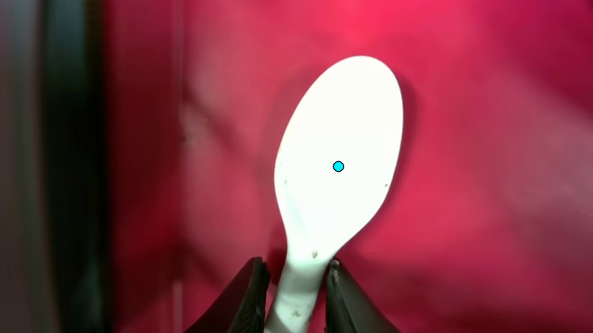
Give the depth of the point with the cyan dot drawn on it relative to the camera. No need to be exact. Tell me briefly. 0.09 m, roughly.
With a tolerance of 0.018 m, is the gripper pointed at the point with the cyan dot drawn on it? nope
